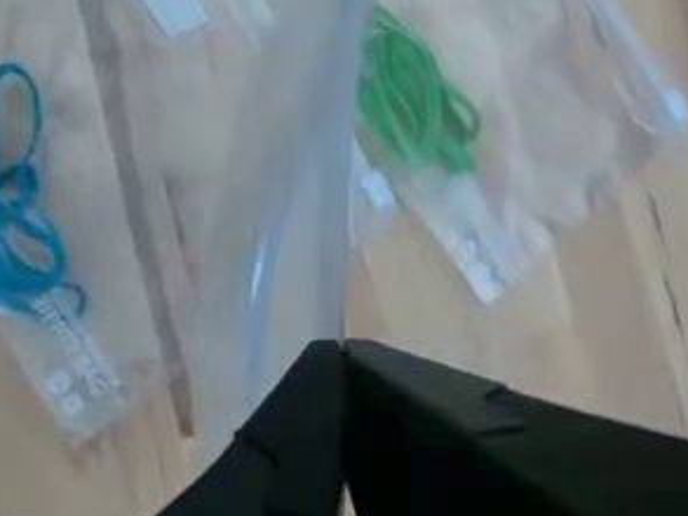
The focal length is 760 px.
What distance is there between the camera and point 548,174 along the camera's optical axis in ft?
1.13

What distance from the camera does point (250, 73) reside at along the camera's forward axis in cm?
29.9

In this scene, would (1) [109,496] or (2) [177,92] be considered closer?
(1) [109,496]

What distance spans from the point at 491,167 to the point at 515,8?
0.08 m

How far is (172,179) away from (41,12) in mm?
79

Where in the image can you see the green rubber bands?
[414, 94]

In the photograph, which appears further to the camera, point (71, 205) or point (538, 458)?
point (71, 205)

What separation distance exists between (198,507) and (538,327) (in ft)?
0.95

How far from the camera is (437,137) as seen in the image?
32.2 centimetres

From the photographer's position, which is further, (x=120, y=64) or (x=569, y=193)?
(x=569, y=193)

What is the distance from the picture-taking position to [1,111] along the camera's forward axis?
26.1 cm

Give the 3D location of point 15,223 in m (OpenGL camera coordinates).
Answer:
(-0.116, 0.012, -0.257)

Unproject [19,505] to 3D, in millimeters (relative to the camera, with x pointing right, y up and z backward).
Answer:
(-109, -84, -248)

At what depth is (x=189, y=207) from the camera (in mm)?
283

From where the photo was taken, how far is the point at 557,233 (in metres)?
0.34

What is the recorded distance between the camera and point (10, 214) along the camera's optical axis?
0.26 m

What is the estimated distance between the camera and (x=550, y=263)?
1.112 ft

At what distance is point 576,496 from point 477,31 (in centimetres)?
31.2
